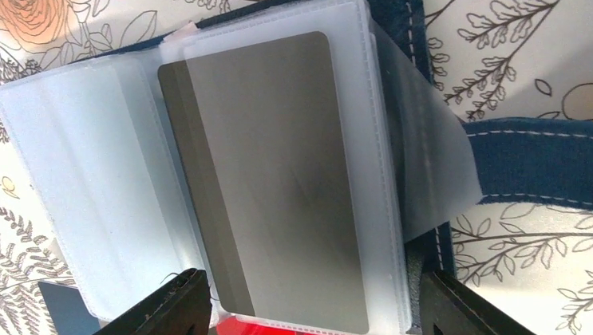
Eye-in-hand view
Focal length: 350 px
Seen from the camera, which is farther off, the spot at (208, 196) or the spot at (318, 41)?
spot at (208, 196)

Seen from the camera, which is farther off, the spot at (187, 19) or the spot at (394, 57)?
spot at (187, 19)

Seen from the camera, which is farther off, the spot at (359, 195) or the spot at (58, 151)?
spot at (58, 151)

